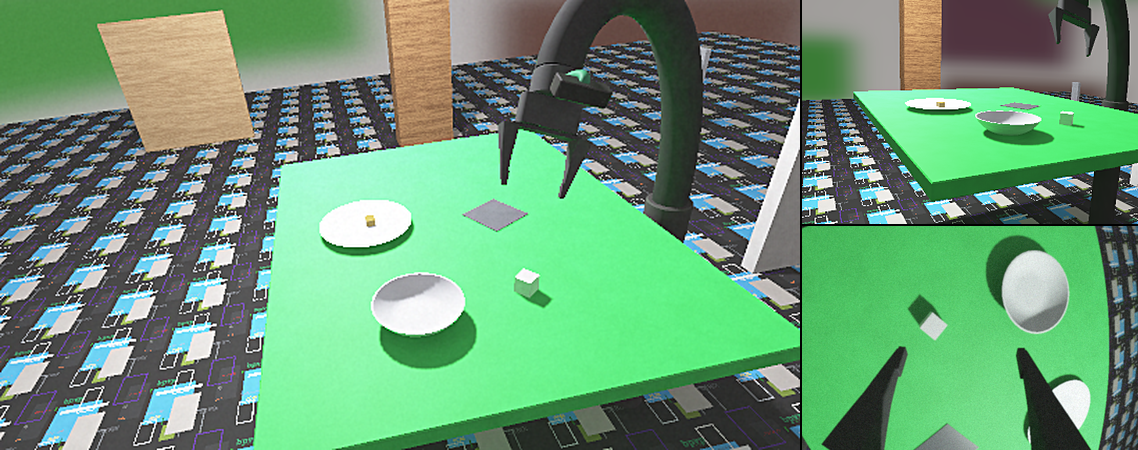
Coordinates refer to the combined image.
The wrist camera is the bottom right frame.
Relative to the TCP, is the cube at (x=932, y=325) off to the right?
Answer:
No.
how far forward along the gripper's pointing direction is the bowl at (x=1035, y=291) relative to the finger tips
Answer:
Roughly 23.5 cm.
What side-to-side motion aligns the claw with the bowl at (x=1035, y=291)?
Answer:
Right 13.0 cm.
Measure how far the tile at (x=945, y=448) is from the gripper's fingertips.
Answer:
Roughly 32.6 cm.
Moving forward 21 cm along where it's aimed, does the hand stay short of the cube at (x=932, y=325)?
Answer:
No.
